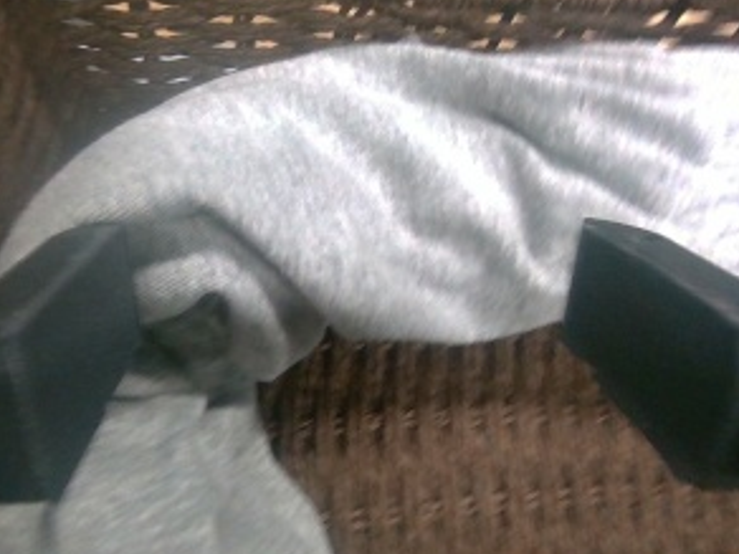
Give the depth of the grey cloth located at <446, 173> relative to the camera. Answer in inches. Answer in JSON.
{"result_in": 5.1}
Range to the spot at <522, 89>? Answer in inches. Answer in JSON.
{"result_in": 5.1}
How much distance separates the camera from the spot at <408, 459>? Answer in inches. Answer in JSON.
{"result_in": 6.8}
Give me the depth of the spot at <403, 464>. Answer in inches. Answer in JSON.
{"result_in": 6.8}
